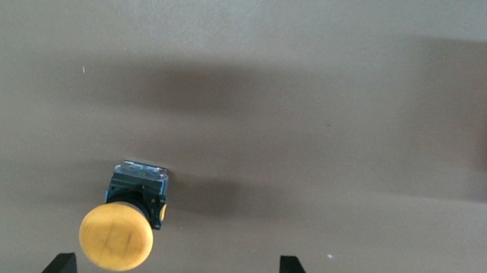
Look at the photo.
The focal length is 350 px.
Q1. Lateral offset, tool tip to the button seen at [117, 236]?
a: right: 0.034 m
b: left: 0.034 m
A1. b

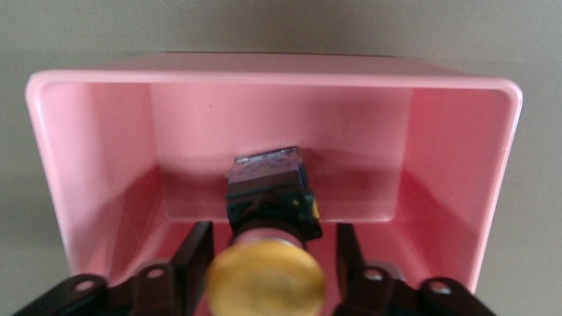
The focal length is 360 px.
Q2. Lateral offset, tool tip to the pink bin seen at [94, 157]?
a: left: 0.063 m
b: right: 0.063 m
A2. a

